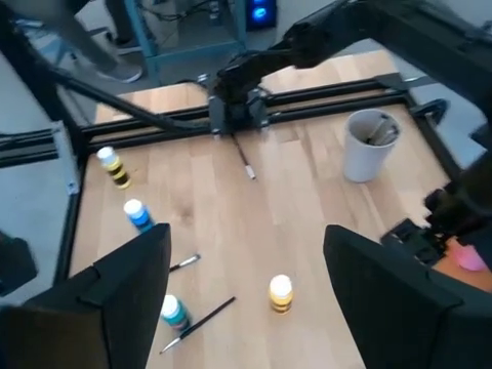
> If a cursor moved straight across the picture from right to left, would it pass the cup located at (372, 132) before the white cap located at (281, 283)?
Yes
> Sweeping your eyes right to left across the picture, which one do you see second, the cup located at (372, 132) or the white cap located at (281, 283)?
The white cap
